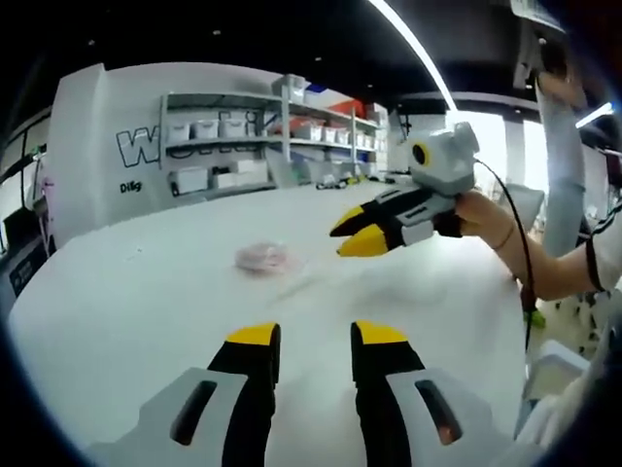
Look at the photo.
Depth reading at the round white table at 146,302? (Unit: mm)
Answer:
Maybe 199 mm.
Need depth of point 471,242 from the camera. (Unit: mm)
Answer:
It's about 379 mm away.
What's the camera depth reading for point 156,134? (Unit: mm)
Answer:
It's roughly 1908 mm from the lens.
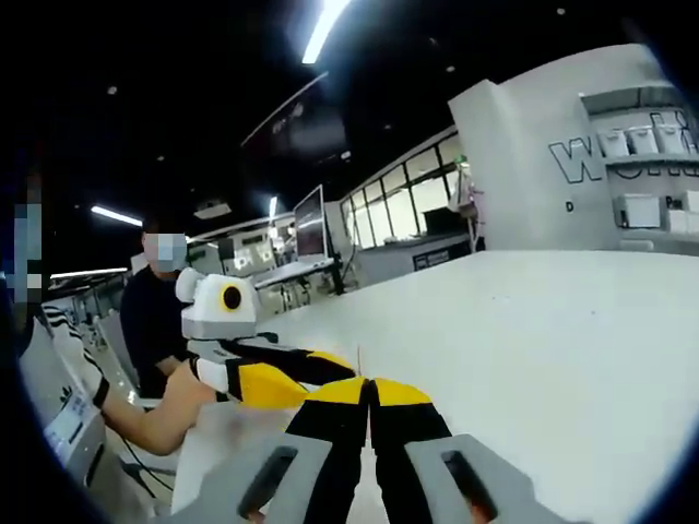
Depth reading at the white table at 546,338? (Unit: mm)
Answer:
Maybe 243 mm.
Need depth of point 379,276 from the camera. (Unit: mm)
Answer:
It's about 3074 mm away.
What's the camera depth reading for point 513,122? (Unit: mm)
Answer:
It's roughly 1919 mm from the lens.
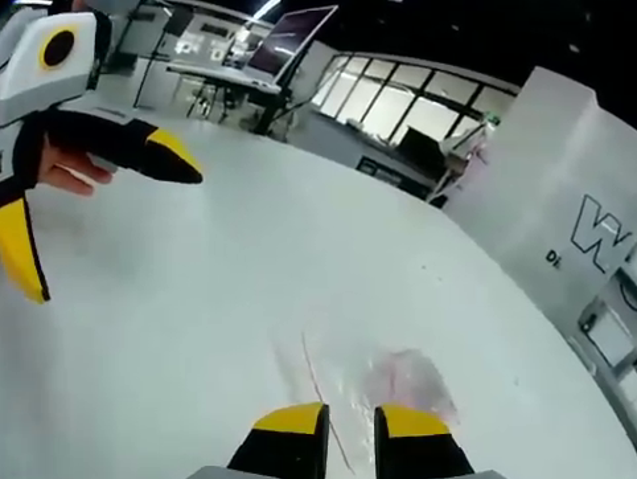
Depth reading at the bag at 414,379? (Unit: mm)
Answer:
Maybe 202 mm.
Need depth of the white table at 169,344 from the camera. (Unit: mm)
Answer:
It's about 144 mm away.
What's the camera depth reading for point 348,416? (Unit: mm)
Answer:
It's roughly 154 mm from the lens.
